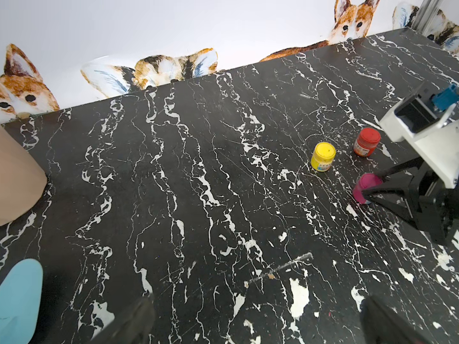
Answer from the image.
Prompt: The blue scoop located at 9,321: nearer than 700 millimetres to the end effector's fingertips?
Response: yep

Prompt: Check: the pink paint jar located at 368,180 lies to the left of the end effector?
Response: nope

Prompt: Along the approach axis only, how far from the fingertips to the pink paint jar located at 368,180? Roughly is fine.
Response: 0.21 metres

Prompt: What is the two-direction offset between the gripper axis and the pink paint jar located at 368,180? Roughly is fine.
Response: right 0.16 metres, then down 0.04 metres

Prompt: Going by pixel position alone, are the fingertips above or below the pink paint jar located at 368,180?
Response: below

